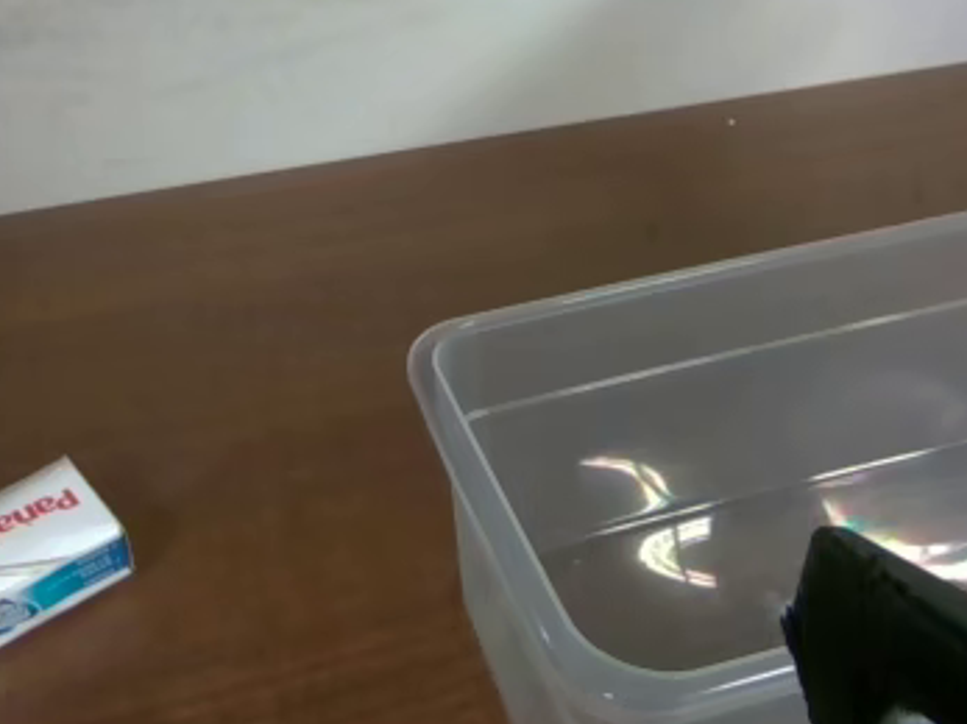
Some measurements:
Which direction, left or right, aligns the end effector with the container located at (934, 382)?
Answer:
right
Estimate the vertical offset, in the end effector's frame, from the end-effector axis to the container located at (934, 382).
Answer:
down: 10.9 centimetres
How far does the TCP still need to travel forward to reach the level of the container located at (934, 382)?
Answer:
20.0 centimetres
